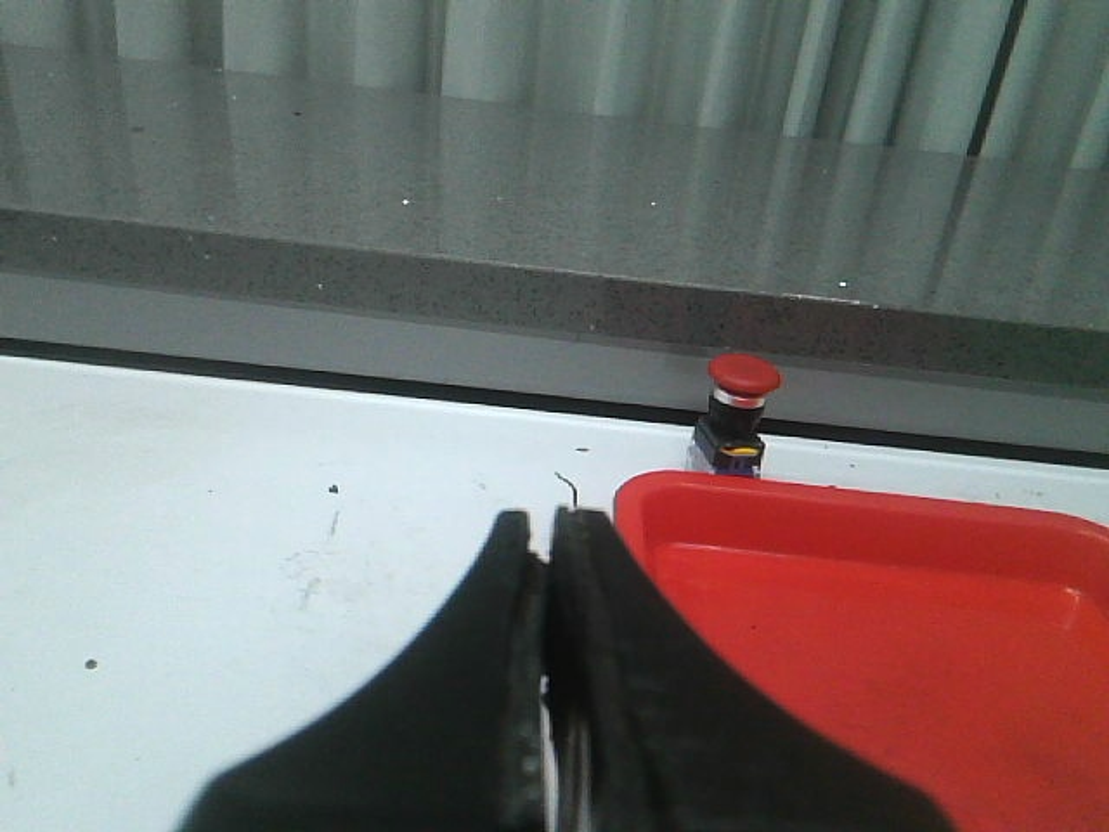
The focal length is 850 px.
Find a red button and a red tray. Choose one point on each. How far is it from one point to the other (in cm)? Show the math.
Red button: pixel (740, 373), depth ≈ 44.9 cm
Red tray: pixel (933, 631), depth ≈ 38.9 cm
Gap in the image plane ≈ 13.9 cm
Depth gap = 44.9 - 38.9 = 6.0 cm
Distance = √(gap in the image plane² + depth gap²) = √(13.9² + 6.0²) = 15.1 cm
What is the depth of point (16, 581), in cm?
36.2
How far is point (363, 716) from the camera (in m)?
0.069
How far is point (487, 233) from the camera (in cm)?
56.0
